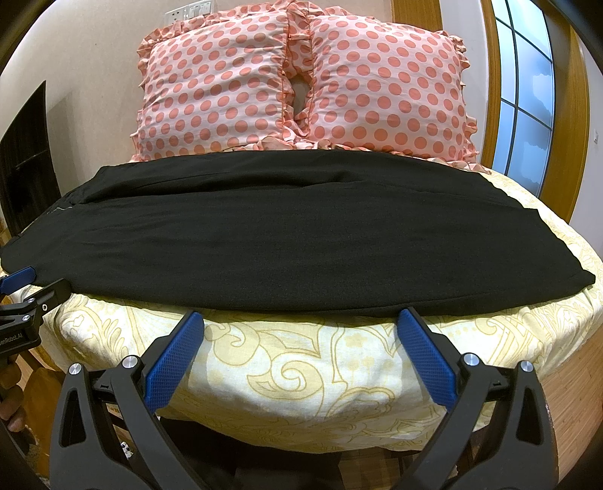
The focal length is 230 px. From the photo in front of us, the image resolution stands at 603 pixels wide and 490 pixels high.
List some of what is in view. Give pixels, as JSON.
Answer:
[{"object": "wood-framed window", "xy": [528, 94]}]

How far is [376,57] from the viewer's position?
340 mm

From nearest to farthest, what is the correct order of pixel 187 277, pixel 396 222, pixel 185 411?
pixel 185 411 < pixel 187 277 < pixel 396 222

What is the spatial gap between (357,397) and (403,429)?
0.149 feet

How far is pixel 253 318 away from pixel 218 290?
0.083 ft

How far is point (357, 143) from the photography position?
1.414 feet

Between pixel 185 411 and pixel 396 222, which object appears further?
pixel 396 222

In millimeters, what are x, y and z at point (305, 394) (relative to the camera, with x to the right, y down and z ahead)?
(2, 64, 88)

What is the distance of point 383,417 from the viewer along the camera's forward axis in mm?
88

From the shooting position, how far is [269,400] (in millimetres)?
87

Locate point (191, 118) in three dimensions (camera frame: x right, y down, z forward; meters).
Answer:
(-0.247, -0.289, 0.422)

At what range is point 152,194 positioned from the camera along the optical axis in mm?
260

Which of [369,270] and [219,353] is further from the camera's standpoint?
[369,270]

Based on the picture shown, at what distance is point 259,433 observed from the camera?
0.096m

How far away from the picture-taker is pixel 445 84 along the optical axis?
1.113ft

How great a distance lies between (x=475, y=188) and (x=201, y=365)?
14.17 inches

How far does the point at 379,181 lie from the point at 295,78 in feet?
1.421

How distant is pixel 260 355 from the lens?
0.100m
